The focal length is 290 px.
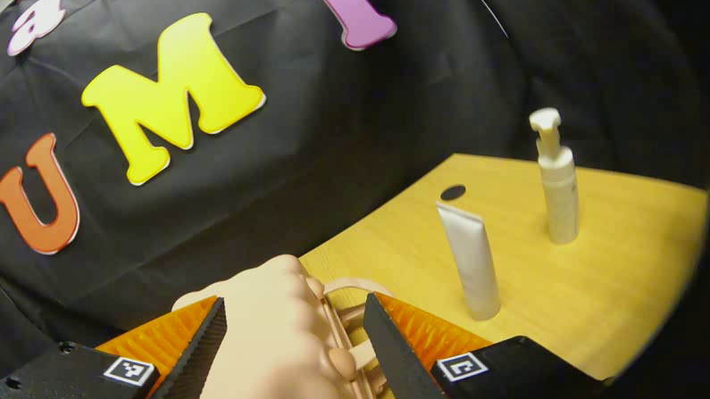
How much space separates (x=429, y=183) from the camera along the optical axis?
604 mm

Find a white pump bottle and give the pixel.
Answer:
(558, 180)

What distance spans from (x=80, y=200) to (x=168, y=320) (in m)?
0.589

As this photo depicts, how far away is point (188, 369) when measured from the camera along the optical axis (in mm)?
70

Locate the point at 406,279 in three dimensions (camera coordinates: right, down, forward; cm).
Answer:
(8.0, 13.4, 40.2)

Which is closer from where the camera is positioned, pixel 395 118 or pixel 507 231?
pixel 507 231

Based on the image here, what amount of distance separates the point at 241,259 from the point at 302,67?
0.462m

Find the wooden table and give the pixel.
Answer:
(622, 273)

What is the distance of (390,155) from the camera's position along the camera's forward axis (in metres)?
0.592

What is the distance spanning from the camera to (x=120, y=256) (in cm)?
44.9

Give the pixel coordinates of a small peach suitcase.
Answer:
[282,363]

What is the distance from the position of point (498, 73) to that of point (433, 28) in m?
0.211

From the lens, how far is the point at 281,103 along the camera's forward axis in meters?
0.494

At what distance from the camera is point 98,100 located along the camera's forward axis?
36.9 cm

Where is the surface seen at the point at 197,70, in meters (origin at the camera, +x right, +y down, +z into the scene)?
(-0.293, -0.285, 0.429)

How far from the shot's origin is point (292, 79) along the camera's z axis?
49.0 cm

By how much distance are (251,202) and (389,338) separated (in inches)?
18.46

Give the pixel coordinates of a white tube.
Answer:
[469,256]

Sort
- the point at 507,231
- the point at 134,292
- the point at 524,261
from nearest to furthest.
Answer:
the point at 524,261 → the point at 507,231 → the point at 134,292

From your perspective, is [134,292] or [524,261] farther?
[134,292]

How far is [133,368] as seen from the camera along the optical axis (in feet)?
0.169
